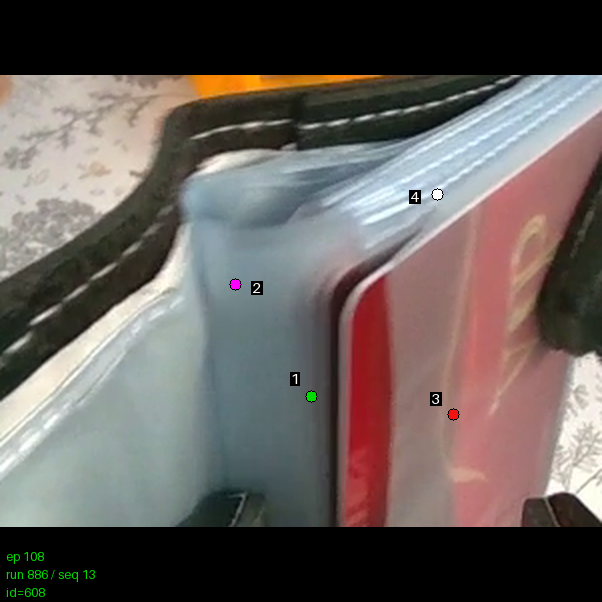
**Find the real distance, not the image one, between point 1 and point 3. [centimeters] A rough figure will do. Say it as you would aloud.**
Three centimetres.

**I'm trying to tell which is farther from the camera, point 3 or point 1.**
Point 3.

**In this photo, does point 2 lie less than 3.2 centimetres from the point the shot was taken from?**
No.

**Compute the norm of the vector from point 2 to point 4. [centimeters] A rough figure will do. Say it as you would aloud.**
Two centimetres.

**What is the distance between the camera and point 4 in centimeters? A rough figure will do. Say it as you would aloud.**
Eight centimetres.

